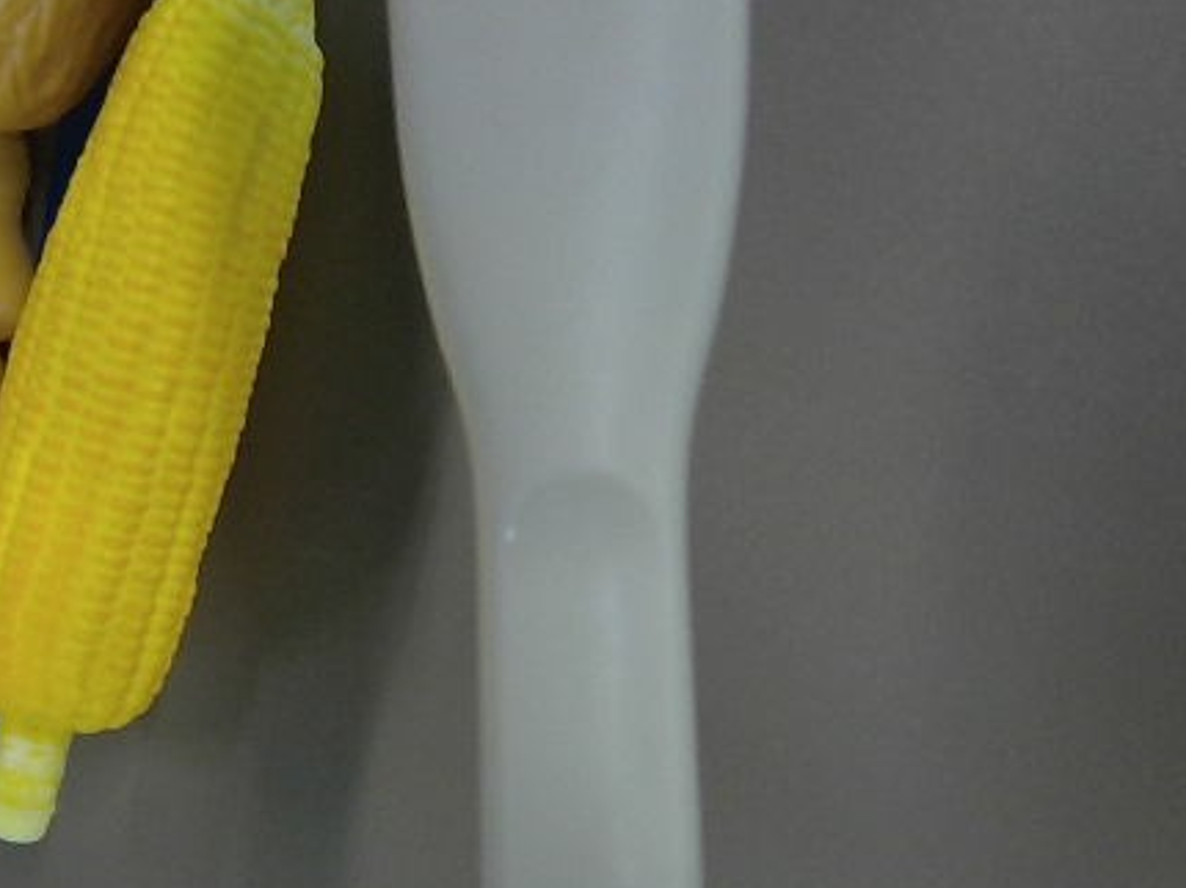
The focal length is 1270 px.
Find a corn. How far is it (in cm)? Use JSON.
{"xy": [122, 412], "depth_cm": 24.8}
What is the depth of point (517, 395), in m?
0.13
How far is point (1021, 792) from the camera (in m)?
0.28
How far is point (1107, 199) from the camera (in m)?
0.26
